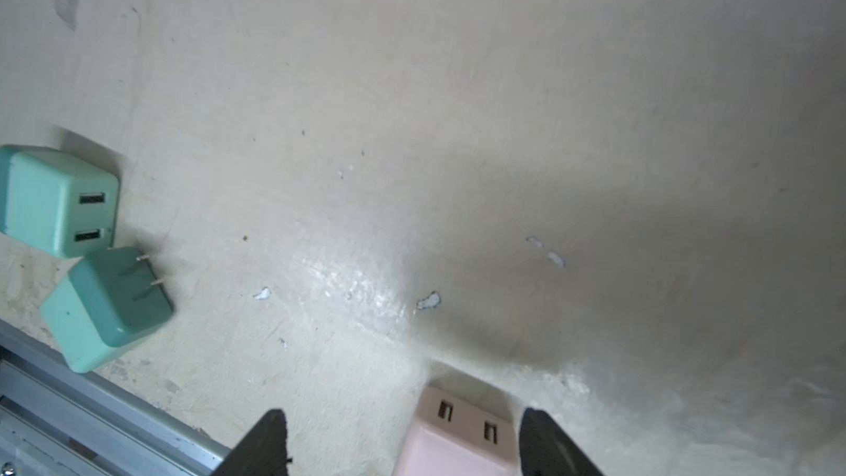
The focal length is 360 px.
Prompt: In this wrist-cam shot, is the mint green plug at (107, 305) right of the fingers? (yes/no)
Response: no

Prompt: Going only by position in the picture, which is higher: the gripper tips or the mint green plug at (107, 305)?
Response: the mint green plug at (107, 305)

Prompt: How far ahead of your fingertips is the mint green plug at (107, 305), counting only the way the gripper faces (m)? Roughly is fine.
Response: 0.07

